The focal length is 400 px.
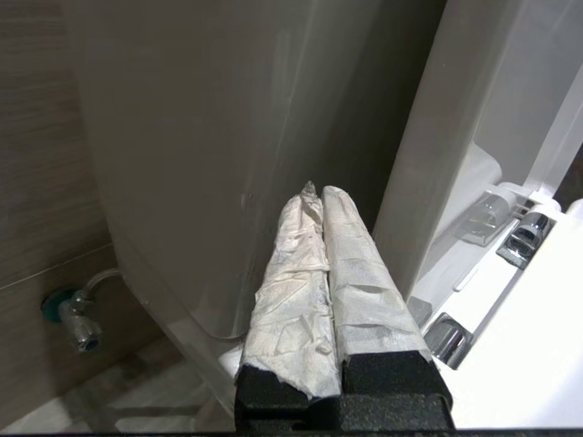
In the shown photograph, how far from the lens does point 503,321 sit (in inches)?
10.07

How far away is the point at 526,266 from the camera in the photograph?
0.30 m

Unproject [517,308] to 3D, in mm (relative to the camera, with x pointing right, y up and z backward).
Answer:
(150, -60, -266)

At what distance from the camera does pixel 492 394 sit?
0.709ft

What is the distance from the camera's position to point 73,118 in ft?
1.17

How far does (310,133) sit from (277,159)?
0.050 feet

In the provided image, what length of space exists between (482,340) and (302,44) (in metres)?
0.21

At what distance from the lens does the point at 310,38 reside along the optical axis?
125 millimetres

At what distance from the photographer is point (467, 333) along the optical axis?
0.810 feet

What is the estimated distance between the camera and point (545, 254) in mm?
311

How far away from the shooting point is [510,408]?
0.692 feet

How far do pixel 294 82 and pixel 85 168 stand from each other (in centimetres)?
33.5

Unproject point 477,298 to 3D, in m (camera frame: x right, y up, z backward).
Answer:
(0.126, -0.055, -0.274)

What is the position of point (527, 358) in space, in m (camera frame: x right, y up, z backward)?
(0.140, -0.083, -0.236)

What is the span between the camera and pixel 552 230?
1.099 ft
